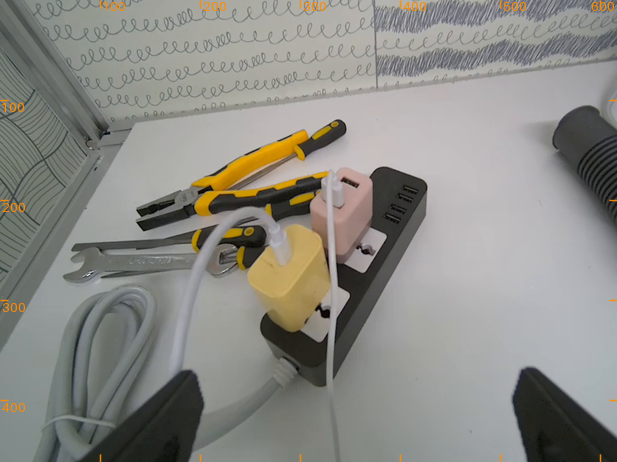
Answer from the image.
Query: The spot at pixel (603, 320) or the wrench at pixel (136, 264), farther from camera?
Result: the wrench at pixel (136, 264)
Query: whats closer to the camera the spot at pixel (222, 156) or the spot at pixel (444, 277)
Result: the spot at pixel (444, 277)
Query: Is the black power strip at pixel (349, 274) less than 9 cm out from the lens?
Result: no
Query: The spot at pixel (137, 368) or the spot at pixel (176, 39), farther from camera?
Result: the spot at pixel (176, 39)
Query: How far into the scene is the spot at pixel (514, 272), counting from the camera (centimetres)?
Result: about 21.8 cm
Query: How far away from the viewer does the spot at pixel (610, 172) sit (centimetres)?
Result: about 21.1 cm
